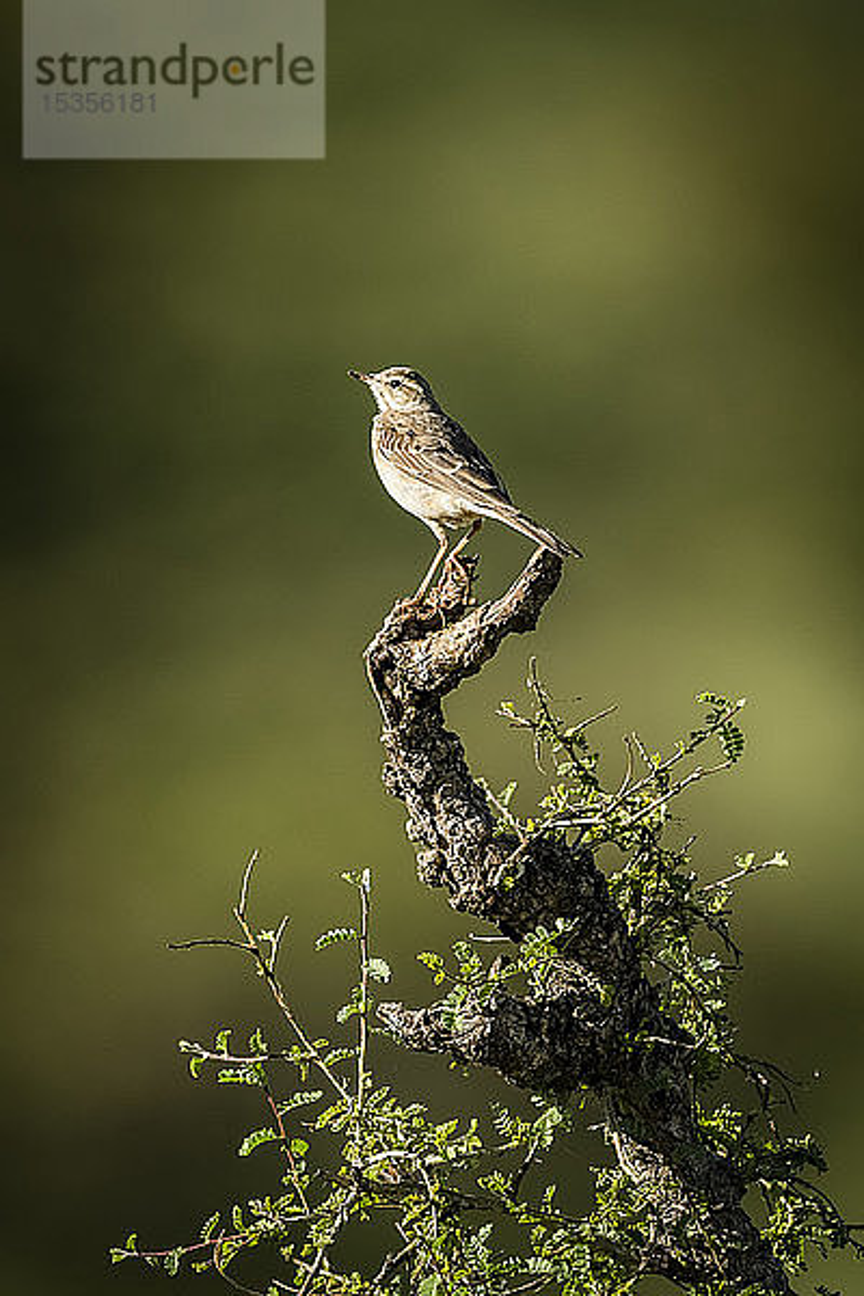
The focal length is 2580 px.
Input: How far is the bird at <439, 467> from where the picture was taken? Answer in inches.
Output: 57.0 in
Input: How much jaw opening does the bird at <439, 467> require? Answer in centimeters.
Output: 5.5 cm
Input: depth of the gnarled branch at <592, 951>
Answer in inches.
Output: 48.3 in
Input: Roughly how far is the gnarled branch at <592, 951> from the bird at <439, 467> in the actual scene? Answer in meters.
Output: 0.337 m
